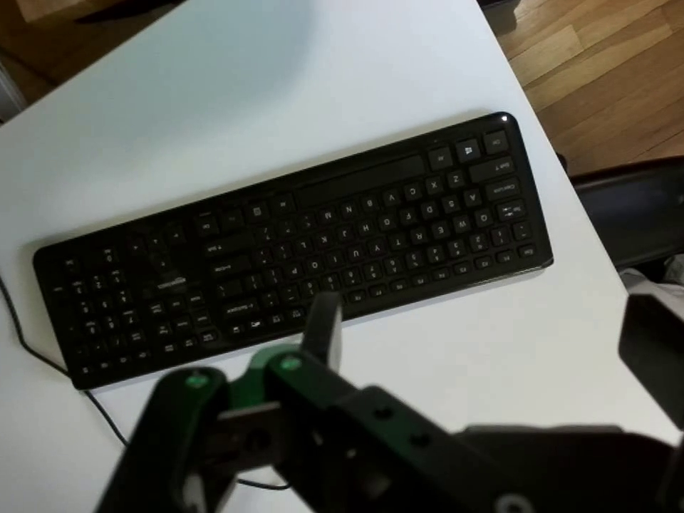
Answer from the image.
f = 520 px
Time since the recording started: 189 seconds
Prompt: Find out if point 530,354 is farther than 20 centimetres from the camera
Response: yes

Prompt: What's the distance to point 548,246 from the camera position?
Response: 43.3 centimetres

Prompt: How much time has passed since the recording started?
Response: 189 seconds have passed since the recording started.

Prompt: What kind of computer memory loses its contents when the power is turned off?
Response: Volatile memory, such as RAM.

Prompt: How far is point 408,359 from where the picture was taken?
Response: 48.8 centimetres

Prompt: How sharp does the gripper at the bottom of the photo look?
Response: Blurry and out of focus.

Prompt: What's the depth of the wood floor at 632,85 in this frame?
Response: 110.0 centimetres

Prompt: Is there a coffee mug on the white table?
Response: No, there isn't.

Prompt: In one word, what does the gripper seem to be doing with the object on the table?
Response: Reaching

